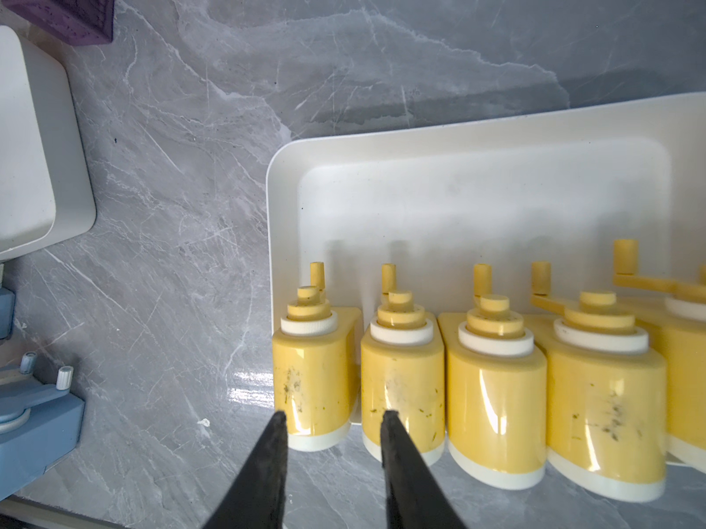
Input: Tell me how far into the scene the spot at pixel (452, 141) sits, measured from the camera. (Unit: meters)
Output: Around 0.203 meters
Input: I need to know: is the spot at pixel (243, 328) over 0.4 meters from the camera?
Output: No
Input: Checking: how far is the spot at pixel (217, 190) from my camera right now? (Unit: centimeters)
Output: Around 26.4 centimeters
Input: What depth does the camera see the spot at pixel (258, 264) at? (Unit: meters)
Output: Around 0.261 meters
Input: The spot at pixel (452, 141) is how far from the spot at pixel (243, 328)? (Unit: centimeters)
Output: Around 22.3 centimeters
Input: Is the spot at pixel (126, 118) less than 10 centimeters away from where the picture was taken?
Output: No
